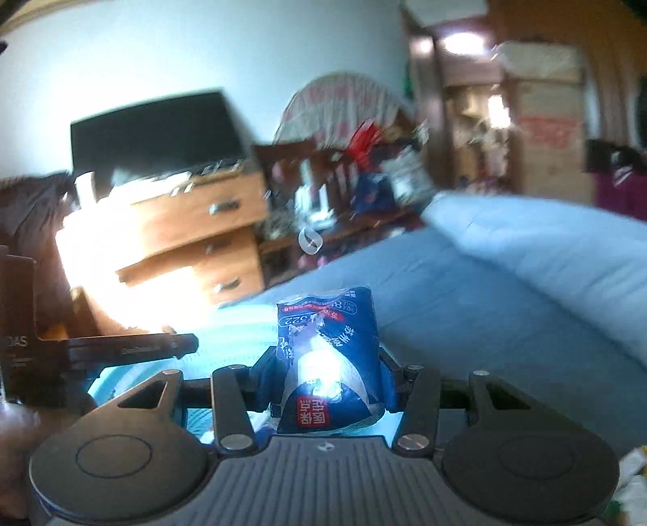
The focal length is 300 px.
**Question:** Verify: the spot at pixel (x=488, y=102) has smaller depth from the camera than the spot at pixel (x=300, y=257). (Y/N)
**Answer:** N.

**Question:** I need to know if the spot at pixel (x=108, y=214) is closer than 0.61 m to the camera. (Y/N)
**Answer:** N.

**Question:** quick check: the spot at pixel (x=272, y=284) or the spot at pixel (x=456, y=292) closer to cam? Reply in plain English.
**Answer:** Looking at the spot at pixel (x=272, y=284) and the spot at pixel (x=456, y=292), the camera sits closer to the spot at pixel (x=456, y=292).

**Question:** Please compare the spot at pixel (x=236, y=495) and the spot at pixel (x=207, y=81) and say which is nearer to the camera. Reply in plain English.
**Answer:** Of the spot at pixel (x=236, y=495) and the spot at pixel (x=207, y=81), the one in front from the camera's view is the spot at pixel (x=236, y=495).

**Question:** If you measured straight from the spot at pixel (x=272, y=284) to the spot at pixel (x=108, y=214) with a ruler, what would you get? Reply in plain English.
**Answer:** The 3D distance between the spot at pixel (x=272, y=284) and the spot at pixel (x=108, y=214) comes to 0.89 m.

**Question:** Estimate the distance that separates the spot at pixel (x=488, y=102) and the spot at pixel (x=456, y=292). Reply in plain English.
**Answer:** distance from the spot at pixel (x=488, y=102) to the spot at pixel (x=456, y=292) is roughly 2.37 m

